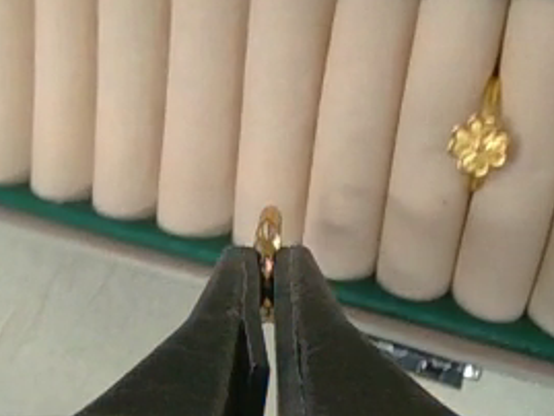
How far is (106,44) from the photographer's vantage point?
182 mm

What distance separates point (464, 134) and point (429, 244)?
0.082 feet

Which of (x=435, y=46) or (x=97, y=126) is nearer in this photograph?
(x=435, y=46)

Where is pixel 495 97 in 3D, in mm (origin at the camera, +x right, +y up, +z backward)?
(38, 19, -155)

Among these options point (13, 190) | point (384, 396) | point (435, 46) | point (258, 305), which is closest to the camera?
point (384, 396)

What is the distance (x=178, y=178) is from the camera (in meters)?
0.187

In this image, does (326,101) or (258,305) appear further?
(326,101)

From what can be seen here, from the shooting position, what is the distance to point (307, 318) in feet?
0.357

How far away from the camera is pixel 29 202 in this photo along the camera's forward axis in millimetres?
201

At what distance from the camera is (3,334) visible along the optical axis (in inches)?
11.85

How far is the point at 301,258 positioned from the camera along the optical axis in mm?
136

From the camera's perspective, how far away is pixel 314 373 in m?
0.091

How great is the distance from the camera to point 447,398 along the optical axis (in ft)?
0.796

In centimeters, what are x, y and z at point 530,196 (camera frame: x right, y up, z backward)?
(4.5, 0.2, -15.9)

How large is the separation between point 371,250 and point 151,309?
0.114 metres

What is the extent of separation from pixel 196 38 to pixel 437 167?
5.3cm

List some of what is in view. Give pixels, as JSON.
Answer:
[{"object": "gold flower ring", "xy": [478, 147]}, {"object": "small gold ring", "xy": [268, 227]}, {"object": "ring rolls", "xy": [213, 87]}]
